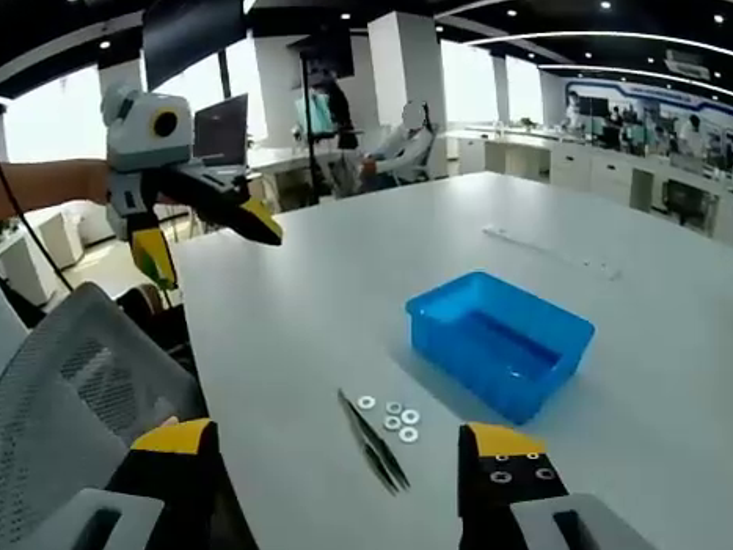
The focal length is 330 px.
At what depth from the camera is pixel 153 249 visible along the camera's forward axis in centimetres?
20.2

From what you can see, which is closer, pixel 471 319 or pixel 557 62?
pixel 471 319

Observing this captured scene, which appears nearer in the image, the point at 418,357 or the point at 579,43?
the point at 418,357

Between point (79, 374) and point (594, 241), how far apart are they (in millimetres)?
824

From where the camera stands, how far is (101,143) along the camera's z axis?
2.888 m

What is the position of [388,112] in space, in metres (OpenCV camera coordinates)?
(0.333, -2.226, 4.179)

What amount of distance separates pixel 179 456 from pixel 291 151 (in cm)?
288.3

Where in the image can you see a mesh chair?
(72, 429)

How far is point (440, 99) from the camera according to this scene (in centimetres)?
412.5

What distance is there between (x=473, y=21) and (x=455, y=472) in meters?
5.643

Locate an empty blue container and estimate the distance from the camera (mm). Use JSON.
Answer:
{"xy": [498, 338], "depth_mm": 349}

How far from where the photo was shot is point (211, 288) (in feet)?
1.683

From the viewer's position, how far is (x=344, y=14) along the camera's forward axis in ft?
11.525

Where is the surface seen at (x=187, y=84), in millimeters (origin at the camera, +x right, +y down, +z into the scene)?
(-2161, -2388, 3181)

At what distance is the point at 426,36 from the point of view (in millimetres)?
3632

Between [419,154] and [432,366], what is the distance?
227.8cm

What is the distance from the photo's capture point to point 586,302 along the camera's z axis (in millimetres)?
393

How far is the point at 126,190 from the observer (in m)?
0.205

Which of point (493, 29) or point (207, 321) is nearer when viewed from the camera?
point (207, 321)
